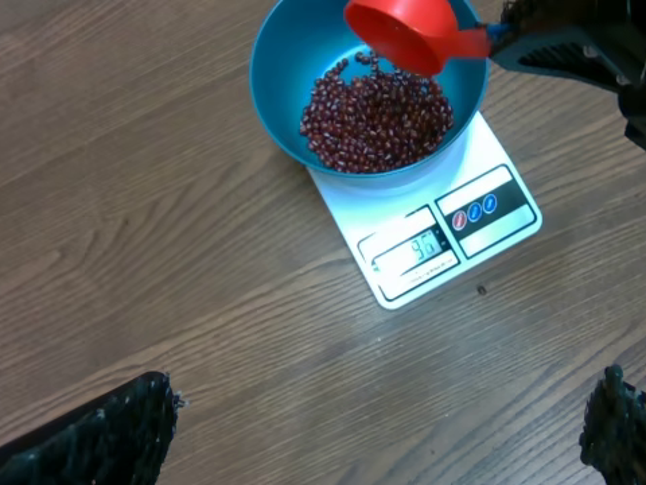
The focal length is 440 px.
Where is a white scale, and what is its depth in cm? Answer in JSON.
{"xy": [429, 220], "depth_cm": 36.1}
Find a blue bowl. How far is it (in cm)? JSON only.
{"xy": [307, 39], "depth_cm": 35.1}
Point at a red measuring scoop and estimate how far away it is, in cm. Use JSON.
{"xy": [405, 27], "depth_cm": 23.4}
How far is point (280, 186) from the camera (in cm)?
40.0
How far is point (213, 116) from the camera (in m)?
0.420
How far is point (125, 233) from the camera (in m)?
0.402
